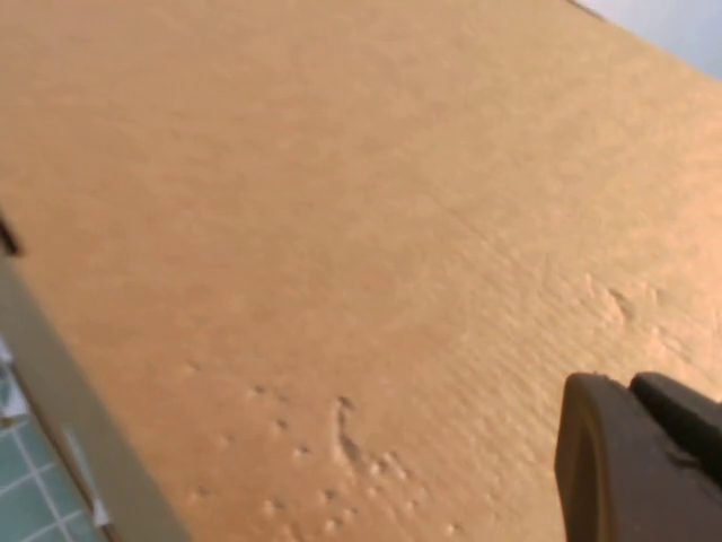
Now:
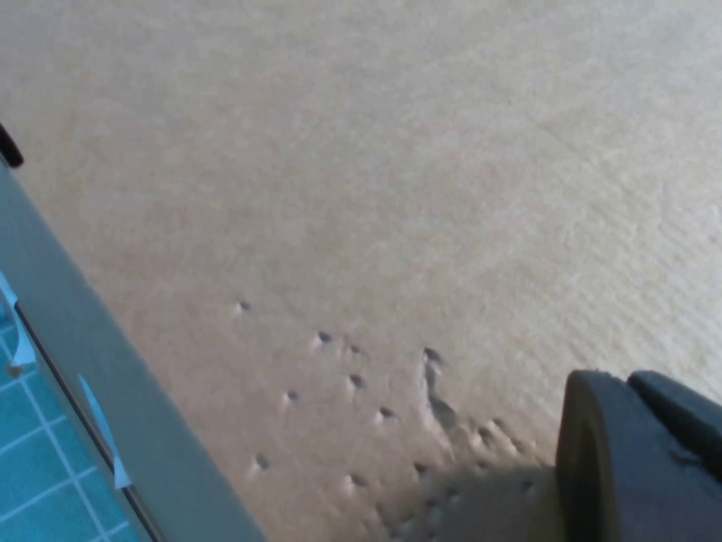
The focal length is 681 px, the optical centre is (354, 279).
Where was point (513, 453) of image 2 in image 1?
[403, 478]
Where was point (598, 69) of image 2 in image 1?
[503, 161]
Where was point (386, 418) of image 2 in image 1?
[302, 454]
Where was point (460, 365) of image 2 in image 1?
[366, 409]
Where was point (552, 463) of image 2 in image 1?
[433, 486]
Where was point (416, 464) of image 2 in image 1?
[324, 490]
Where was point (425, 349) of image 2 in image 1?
[339, 397]
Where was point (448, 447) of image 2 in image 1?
[351, 476]
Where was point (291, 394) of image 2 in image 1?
[228, 437]
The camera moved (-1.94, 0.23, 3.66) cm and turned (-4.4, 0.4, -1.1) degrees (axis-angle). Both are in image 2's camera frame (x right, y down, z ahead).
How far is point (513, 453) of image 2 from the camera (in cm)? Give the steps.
Same point in image 1: (403, 478)
Lens distortion: small
Without the rotation = (403, 478) rotated by (4.4, -0.4, 1.1) degrees = (394, 423)
Disparity in x = 394 - 513 = -119 px
Pixels from centre = 394 - 354 = 40 px
Depth = (focal length * move right - pixels from centre * move ahead) / disparity = (681 * (-1.94) - 40 * 3.66) / (-119) = (-1321.14 - 146.4) / (-119) = -1467.54 / (-119) = 12.3 cm
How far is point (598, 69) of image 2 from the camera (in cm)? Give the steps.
Same point in image 1: (503, 161)
Lens distortion: small
Without the rotation = (503, 161) rotated by (4.4, -0.4, 1.1) degrees = (503, 109)
Disparity in x = 503 - 598 = -95 px
Pixels from centre = 503 - 354 = 149 px
Depth = (focal length * move right - pixels from centre * move ahead) / disparity = (681 * (-1.94) - 149 * 3.66) / (-95) = (-1321.14 - 545.34) / (-95) = -1866.48 / (-95) = 19.6 cm
